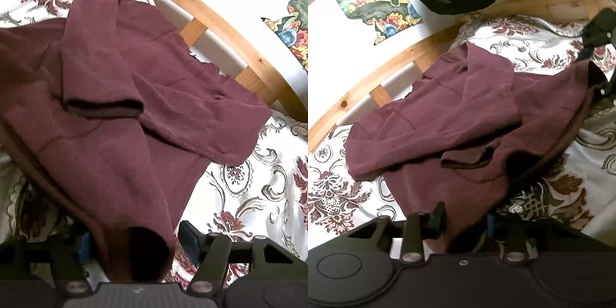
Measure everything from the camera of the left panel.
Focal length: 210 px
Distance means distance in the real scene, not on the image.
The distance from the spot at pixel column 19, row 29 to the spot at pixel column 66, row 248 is 0.302 m.
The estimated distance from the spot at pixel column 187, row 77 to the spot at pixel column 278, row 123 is 0.239 m.
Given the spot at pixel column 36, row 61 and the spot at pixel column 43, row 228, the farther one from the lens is the spot at pixel column 36, row 61.
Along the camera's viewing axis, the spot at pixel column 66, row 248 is 0.075 m out.
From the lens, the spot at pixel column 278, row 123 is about 0.428 m away.
